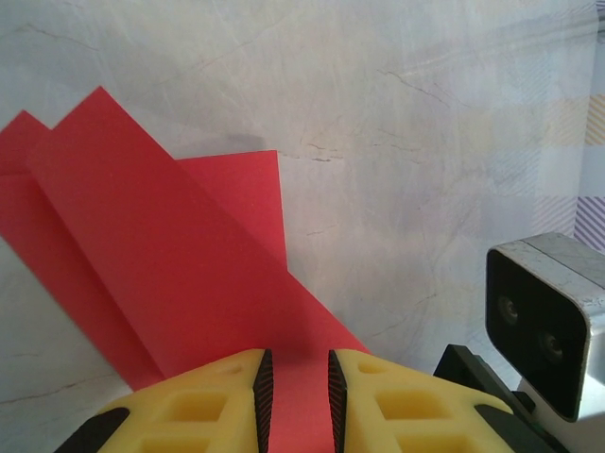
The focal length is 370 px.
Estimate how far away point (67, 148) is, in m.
0.073
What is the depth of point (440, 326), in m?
0.227
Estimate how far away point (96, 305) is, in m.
0.083
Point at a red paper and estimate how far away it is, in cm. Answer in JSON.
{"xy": [204, 296], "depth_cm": 8.4}
